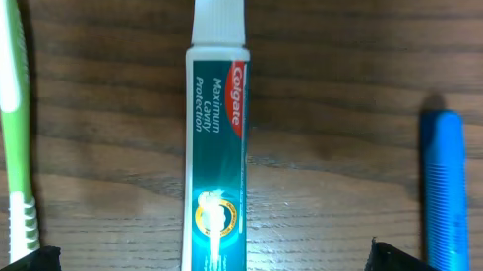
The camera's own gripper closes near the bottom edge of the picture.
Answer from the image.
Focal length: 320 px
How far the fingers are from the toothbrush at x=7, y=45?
From the fingertips, the distance to the toothbrush at x=7, y=45 comes to 10.1 cm.

